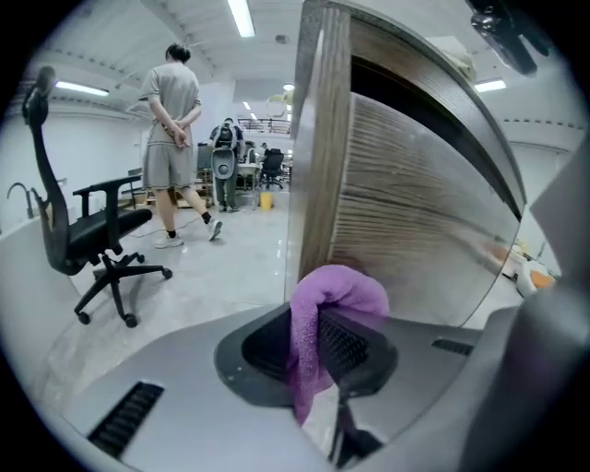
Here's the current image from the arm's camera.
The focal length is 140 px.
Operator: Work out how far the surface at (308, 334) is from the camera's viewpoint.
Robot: The depth of the surface at (308, 334) is 9.0 cm.
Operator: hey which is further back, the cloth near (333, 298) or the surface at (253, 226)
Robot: Given the cloth near (333, 298) and the surface at (253, 226), the farther one from the lens is the surface at (253, 226).
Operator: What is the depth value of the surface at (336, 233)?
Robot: From the look of it, the surface at (336, 233) is 10.4 cm from the camera.
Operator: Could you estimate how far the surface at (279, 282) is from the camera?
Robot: In this image, the depth of the surface at (279, 282) is roughly 85.1 cm.
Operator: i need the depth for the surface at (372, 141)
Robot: The distance from the camera to the surface at (372, 141) is 8.3 cm.
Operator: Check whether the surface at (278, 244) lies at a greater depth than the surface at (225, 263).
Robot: yes
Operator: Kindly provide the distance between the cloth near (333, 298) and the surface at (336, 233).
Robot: The segment joining the cloth near (333, 298) and the surface at (336, 233) has a length of 4.8 cm.
